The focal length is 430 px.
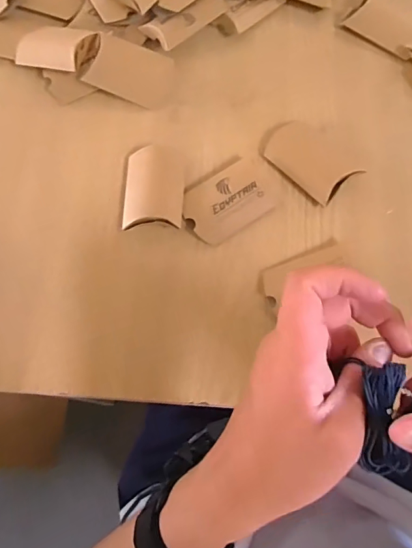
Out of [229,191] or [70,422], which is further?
[70,422]

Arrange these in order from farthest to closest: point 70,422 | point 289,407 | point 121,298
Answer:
point 70,422 > point 121,298 > point 289,407

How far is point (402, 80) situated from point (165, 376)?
380 millimetres

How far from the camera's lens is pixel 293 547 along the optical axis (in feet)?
1.374

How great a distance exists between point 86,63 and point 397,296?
0.381 metres

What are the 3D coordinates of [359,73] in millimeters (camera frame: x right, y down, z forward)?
(160, -209, 450)

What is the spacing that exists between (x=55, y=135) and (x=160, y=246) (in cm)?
16.8

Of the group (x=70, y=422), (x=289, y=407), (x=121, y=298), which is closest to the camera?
(x=289, y=407)

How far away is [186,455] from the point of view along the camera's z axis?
0.318 m

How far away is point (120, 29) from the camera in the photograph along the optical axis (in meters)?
0.476

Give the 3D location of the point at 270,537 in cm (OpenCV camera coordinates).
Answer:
(6.4, 26.1, 42.6)

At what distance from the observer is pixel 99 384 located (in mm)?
356

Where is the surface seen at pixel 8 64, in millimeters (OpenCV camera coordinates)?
(-215, -229, 471)

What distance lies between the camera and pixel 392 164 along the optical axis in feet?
1.355

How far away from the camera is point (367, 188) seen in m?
0.408

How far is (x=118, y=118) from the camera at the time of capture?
1.444 ft

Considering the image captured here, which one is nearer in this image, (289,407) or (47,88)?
(289,407)

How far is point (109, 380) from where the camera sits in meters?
0.358

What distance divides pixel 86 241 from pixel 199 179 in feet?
0.399

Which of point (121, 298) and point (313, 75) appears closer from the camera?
point (121, 298)

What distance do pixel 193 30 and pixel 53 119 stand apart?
17.6 centimetres

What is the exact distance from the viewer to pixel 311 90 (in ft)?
1.467

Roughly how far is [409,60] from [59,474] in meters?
0.873
